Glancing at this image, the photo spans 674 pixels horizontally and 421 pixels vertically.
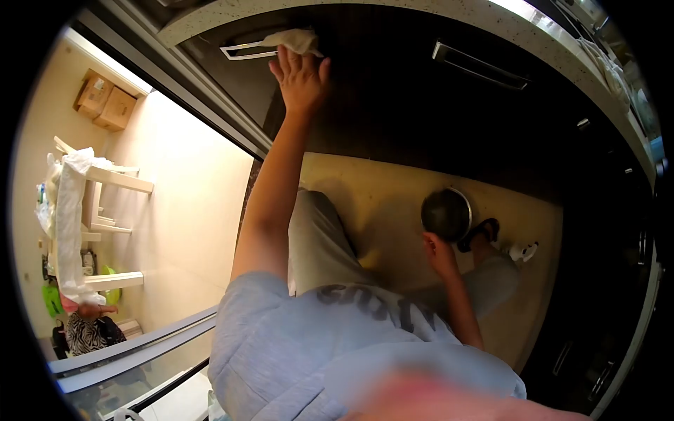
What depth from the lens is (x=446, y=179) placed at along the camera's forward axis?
0.875 meters

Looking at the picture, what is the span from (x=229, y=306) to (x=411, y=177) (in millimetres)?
856

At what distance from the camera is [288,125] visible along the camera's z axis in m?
0.324

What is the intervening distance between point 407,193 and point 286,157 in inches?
26.29

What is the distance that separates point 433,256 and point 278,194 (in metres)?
0.360

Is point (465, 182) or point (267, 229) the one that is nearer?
point (267, 229)

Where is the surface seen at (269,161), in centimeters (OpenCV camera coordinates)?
(-11.2, -8.3, 31.6)

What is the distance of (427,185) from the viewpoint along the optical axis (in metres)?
0.869

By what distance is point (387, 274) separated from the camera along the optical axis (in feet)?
2.900

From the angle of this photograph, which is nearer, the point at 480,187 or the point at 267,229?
the point at 267,229

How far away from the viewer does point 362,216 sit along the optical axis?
2.960 feet

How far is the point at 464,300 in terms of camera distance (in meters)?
0.377

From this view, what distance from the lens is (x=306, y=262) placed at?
47.9cm

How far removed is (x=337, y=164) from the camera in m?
0.933

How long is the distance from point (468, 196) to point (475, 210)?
0.074 meters

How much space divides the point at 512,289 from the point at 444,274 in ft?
0.837

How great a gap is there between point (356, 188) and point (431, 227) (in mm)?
356

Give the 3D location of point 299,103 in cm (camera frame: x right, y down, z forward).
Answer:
(-7.0, -18.3, 31.8)

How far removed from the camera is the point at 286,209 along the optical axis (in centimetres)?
32.2

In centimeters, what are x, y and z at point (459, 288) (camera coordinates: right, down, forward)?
(25.4, 15.7, 39.3)
